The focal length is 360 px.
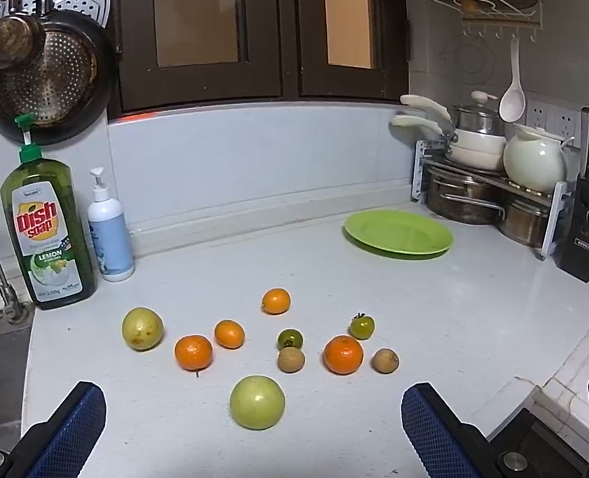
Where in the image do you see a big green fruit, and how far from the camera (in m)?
(256, 401), 0.283 m

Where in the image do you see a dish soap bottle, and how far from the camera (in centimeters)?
(47, 232), 41.9 centimeters

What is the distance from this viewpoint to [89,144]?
0.52 m

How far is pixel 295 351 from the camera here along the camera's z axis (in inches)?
14.44

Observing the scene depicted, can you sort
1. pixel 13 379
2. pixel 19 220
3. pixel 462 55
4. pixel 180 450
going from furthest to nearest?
pixel 462 55
pixel 19 220
pixel 13 379
pixel 180 450

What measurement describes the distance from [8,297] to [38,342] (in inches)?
4.83

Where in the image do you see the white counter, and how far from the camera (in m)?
(198, 469), 0.248 m

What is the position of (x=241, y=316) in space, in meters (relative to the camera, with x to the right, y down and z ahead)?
(-0.069, 0.101, 0.461)

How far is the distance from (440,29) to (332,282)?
0.76m

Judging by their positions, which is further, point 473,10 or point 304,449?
point 473,10

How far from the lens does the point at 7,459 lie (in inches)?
2.04

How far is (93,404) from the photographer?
0.09 m

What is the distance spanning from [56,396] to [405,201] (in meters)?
0.89

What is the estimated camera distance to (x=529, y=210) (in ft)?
2.23

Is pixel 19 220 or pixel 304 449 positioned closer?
pixel 304 449

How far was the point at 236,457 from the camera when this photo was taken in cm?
26.3

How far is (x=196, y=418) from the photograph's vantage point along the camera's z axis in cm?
30.1

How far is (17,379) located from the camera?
13.58 inches

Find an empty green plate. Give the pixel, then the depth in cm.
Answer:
[399,232], 72.8 cm

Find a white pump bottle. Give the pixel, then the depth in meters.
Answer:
(110,232), 0.504 meters

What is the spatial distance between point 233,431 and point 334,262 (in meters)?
0.37

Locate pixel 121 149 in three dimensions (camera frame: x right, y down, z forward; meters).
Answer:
(-0.292, -0.163, 0.555)
